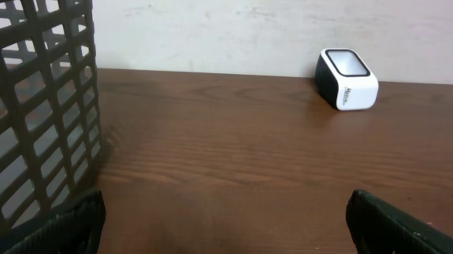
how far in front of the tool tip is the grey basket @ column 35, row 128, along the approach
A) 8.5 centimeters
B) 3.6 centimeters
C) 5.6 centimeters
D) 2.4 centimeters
A)
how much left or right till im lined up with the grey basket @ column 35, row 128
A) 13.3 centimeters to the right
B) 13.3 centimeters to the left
B)
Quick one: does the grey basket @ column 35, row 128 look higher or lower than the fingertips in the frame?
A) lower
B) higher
B)
